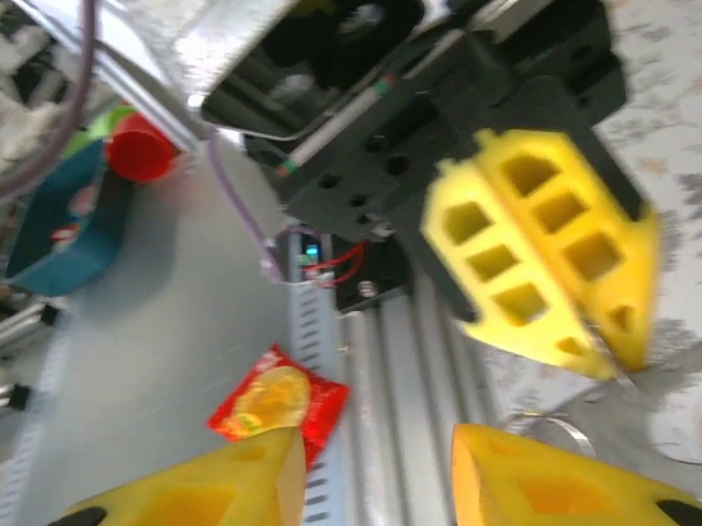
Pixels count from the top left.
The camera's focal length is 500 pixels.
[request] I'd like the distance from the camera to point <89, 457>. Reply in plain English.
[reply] The distance between the camera and point <89, 457> comes out to 0.494 metres.
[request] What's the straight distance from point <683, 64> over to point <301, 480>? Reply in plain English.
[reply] The vector from point <683, 64> to point <301, 480> has a length of 0.422 metres.
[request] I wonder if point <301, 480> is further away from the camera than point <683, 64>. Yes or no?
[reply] No
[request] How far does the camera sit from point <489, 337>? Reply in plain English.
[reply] The camera is separated from point <489, 337> by 0.120 metres.
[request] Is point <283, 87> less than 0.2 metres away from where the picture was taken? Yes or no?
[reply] Yes
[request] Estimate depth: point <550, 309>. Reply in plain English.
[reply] The range from the camera to point <550, 309> is 0.113 metres.
